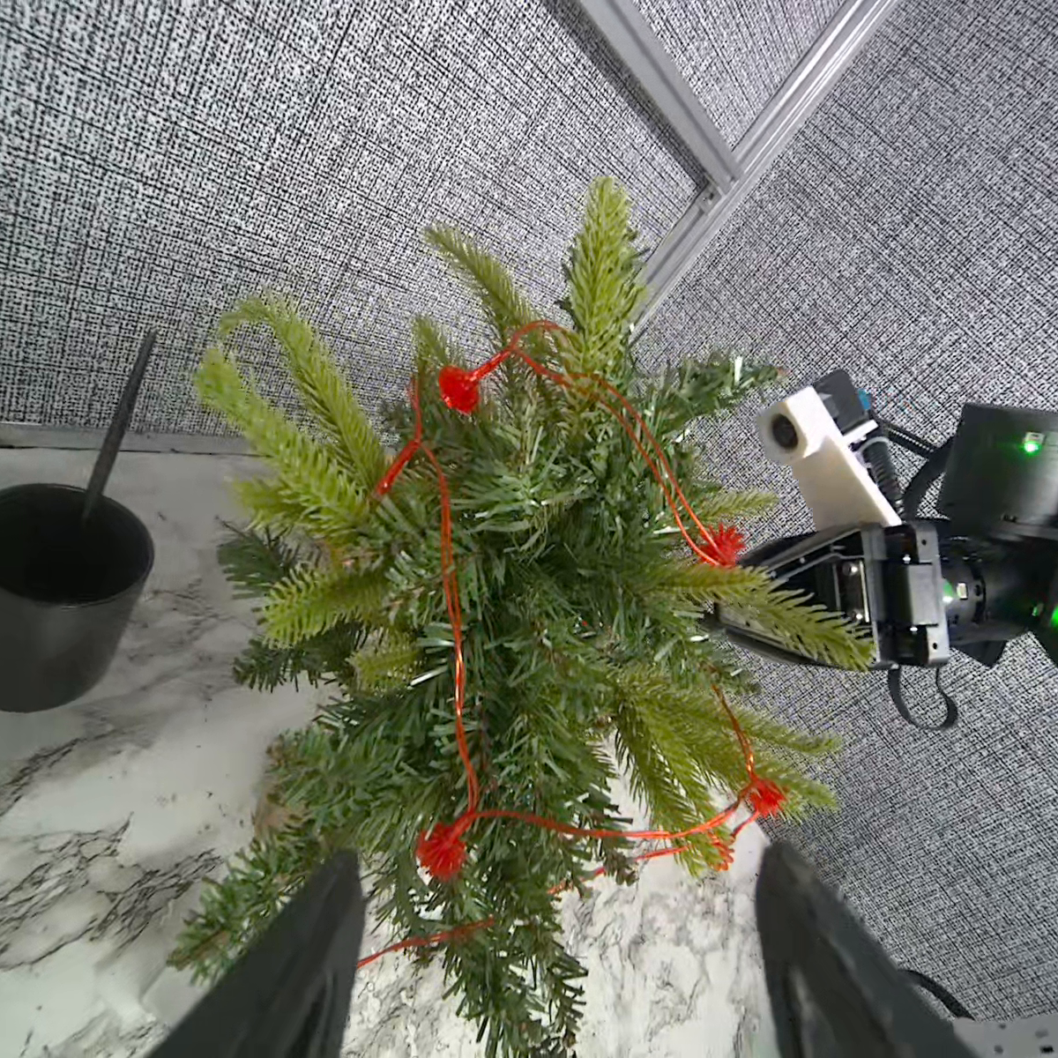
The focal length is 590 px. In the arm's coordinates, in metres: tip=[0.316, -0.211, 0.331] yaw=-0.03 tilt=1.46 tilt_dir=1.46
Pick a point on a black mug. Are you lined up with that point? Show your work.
Black mug: pixel (46, 575)
Where the gripper would land if lowered vertically: below the picture
Offset right in the picture ≈ -0.163 m
Offset up in the picture ≈ 0.225 m
Picture right, in the arm's axes = (cos(yaw), sin(yaw)) = (cos(-0.03), sin(-0.03)) = (1.000, -0.030)
Picture up, in the arm's axes = (-sin(yaw), cos(yaw)) = (0.030, 1.000)
Move = offset right * picture right + offset up * picture up = -0.163 * (1.000, -0.030) + 0.225 * (0.030, 1.000) = (-0.156, 0.230) m
Target = tip + move = (0.316, -0.211) + (-0.156, 0.230) = (0.160, 0.019) m
Distance to move = sqrt((-0.156)^2 + 0.230^2) = 0.278 m
Lined up (within 0.02 m)? 0.278 >= 0.02, so no
